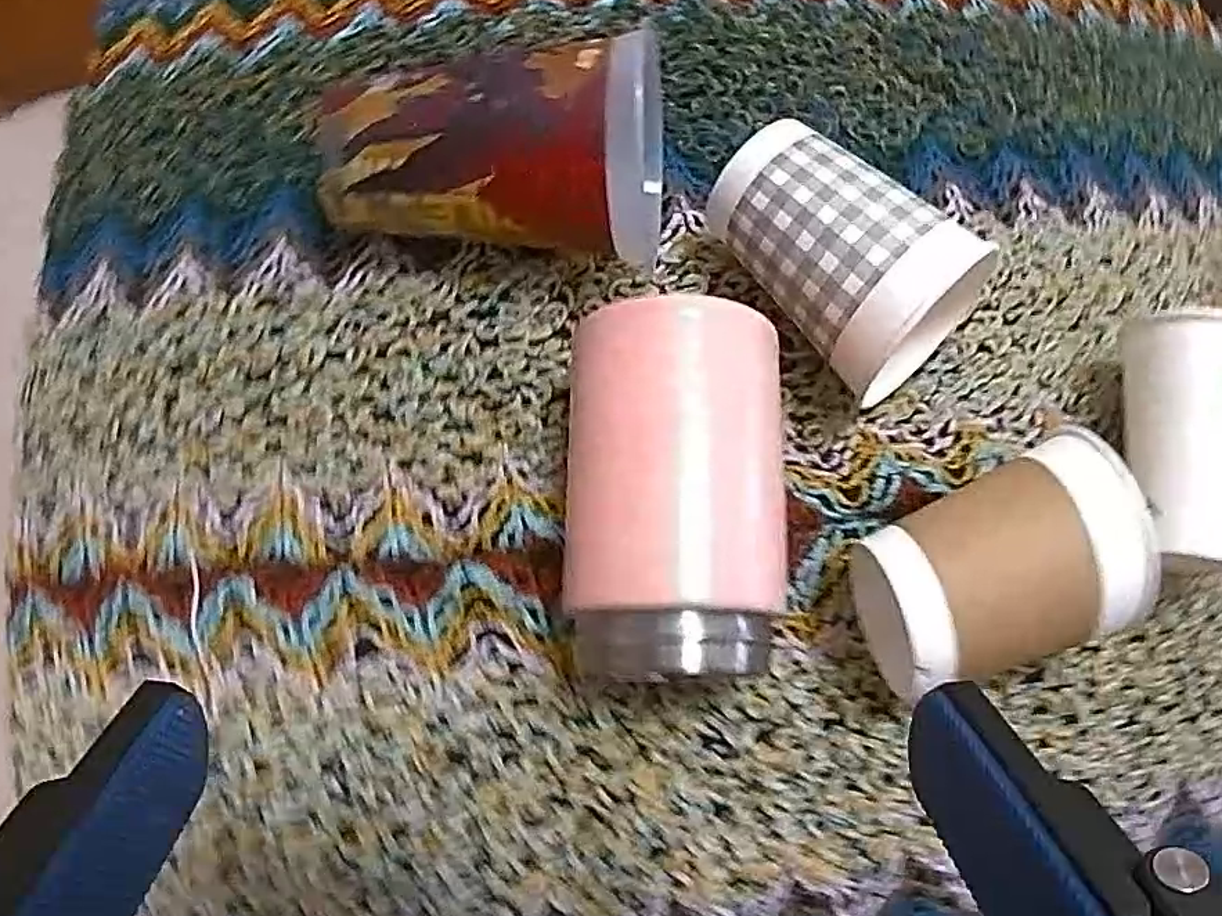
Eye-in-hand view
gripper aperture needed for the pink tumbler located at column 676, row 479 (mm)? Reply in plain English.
From the image, the width of the pink tumbler located at column 676, row 479 is estimated at 62 mm.

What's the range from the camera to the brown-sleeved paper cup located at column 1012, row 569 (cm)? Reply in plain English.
The z-distance from the camera to the brown-sleeved paper cup located at column 1012, row 569 is 22 cm.

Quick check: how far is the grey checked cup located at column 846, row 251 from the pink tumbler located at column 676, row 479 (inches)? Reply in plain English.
In the real scene, the grey checked cup located at column 846, row 251 and the pink tumbler located at column 676, row 479 are separated by 4 in, point to point.

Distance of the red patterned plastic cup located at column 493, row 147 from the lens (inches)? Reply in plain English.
Looking through the camera, the red patterned plastic cup located at column 493, row 147 is about 10 in away.

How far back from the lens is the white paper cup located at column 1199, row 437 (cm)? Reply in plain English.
The z-distance from the camera to the white paper cup located at column 1199, row 437 is 23 cm.

